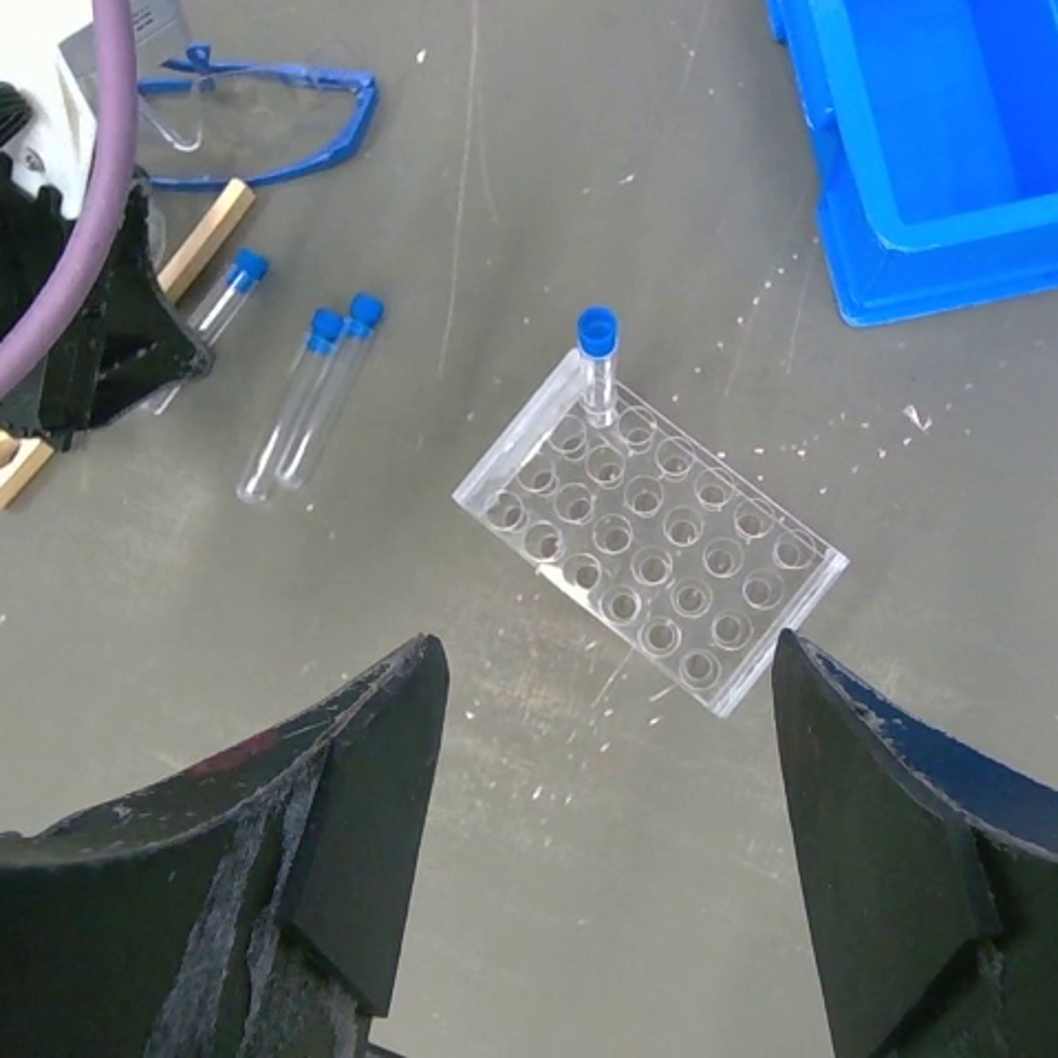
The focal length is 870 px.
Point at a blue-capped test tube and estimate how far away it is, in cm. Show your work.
Position in the image: (314, 358)
Opposite edges: (249, 500), (334, 314)
Size in pixels = sqrt((334 - 249)**2 + (500 - 314)**2) = 205 px
Real size ~ 8.8 cm
Distance = focal length * real size / size in pixels = 870 * 8.8 / 205 = 37.3 cm
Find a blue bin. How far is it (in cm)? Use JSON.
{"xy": [1010, 148], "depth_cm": 36.4}
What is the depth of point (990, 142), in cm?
36.6
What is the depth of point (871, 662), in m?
0.348
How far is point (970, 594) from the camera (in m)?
0.349
